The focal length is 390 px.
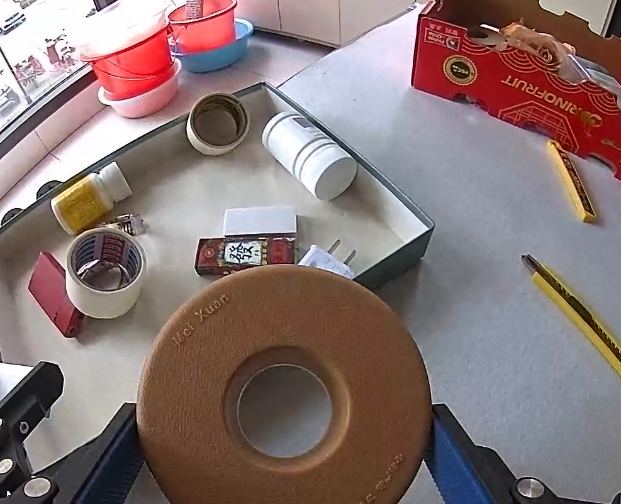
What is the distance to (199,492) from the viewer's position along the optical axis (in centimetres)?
8.3

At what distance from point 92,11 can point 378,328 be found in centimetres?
169.0

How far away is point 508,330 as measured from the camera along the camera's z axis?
0.755ft

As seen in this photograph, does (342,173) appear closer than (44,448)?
No

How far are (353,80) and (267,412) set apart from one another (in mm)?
340

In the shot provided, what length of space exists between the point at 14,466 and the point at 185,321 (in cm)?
7.7

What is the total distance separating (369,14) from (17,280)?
1.339 metres

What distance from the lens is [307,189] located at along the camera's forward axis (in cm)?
27.3

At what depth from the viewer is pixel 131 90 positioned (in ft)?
3.876

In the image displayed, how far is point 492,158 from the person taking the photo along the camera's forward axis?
0.322 metres

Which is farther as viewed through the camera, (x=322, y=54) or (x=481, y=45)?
(x=322, y=54)

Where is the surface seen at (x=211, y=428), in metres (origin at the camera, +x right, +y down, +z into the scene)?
(-0.026, 0.046, 0.091)

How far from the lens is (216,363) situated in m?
0.099

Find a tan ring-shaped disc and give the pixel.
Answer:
(284, 416)

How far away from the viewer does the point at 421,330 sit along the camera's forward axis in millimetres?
233

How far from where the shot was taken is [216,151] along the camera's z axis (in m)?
0.297

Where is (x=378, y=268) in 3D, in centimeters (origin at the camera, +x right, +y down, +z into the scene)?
(3.9, 0.9, 22.2)

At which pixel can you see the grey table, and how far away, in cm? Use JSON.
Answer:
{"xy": [564, 439], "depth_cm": 18.6}

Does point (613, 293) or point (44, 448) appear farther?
point (613, 293)
